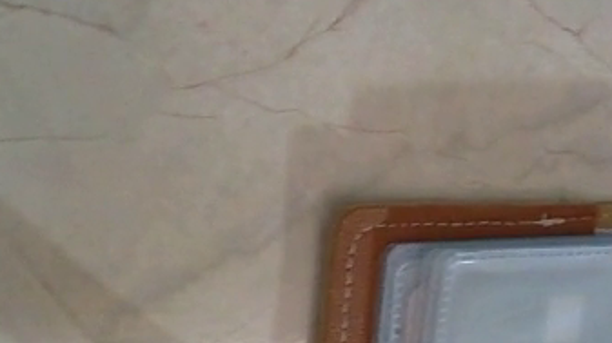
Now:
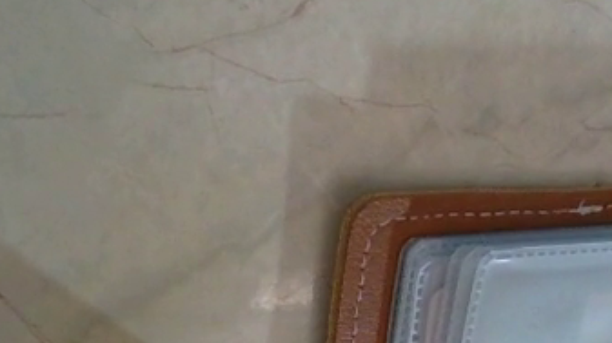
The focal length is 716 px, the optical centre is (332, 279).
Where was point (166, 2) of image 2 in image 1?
[183, 49]
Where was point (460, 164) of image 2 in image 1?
[434, 181]
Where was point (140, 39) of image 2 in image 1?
[163, 78]
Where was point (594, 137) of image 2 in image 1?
[555, 159]
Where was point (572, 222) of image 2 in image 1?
[537, 232]
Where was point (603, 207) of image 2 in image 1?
[565, 220]
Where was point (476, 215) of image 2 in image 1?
[448, 224]
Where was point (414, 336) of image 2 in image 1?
[397, 330]
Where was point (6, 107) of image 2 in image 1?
[56, 133]
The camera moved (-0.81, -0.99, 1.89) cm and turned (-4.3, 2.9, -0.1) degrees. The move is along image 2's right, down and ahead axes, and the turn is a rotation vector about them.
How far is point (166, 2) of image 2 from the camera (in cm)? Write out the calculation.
Match in image 1: (183, 49)
Lens distortion: small
Without the rotation = (183, 49) rotated by (4.3, -2.9, 0.1) degrees = (140, -15)
Disparity in x = 140 − 166 = -26 px
Pixels from centre = 140 − 332 = -192 px
Depth = (focal length × move right − pixels from centre × move ahead) ÷ disparity = (716 × (-0.81) − (-192) × 1.89) ÷ (-26) = (-579.96 − (-362.88)) ÷ (-26) = -217.08 ÷ (-26) = 8.3 cm
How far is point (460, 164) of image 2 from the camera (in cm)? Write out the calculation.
Match in image 1: (434, 181)
Lens distortion: small
Without the rotation = (434, 181) rotated by (4.3, -2.9, 0.1) degrees = (399, 126)
Disparity in x = 399 − 460 = -61 px
Pixels from centre = 399 − 332 = 67 px
Depth = (focal length × move right − pixels from centre × move ahead) ÷ disparity = (716 × (-0.81) − 67 × 1.89) ÷ (-61) = (-579.96 − 126.63) ÷ (-61) = -706.59 ÷ (-61) = 11.6 cm
